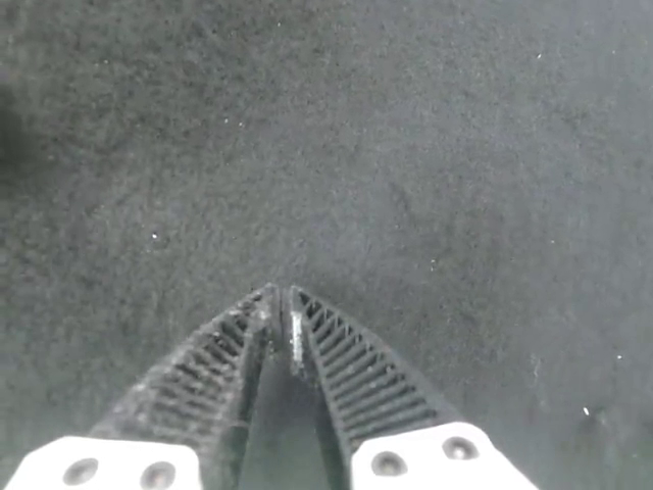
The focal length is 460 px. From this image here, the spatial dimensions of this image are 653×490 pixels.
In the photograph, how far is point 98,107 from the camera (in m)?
0.15

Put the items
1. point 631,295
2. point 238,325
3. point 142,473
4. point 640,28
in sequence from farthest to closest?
point 640,28, point 631,295, point 238,325, point 142,473

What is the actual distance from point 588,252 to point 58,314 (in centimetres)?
20.7

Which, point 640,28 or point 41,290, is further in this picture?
point 640,28

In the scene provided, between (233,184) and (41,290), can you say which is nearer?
(41,290)

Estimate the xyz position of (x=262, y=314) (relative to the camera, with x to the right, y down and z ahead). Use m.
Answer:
(-0.015, 0.020, 0.120)

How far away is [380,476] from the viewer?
0.252 feet

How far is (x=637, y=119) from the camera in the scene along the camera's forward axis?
0.746 ft

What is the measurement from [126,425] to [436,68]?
0.575 ft

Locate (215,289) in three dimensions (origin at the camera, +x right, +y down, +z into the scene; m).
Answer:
(-0.035, 0.017, 0.154)

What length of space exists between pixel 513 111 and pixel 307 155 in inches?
3.91

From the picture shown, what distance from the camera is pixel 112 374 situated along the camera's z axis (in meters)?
0.14

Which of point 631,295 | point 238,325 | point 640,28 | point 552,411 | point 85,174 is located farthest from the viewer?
point 640,28

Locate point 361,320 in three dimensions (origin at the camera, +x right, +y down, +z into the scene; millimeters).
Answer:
(15, 30, 167)

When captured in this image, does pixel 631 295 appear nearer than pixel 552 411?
No

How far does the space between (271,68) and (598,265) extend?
16.2 centimetres

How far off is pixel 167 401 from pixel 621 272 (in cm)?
20.2

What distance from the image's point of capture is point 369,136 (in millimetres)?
181

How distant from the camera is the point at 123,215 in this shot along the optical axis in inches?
5.87

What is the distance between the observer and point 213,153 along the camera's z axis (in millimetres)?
162

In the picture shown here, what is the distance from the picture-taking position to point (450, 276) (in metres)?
0.18

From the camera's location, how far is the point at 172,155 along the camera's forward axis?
157mm

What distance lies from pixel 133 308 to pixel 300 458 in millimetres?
72
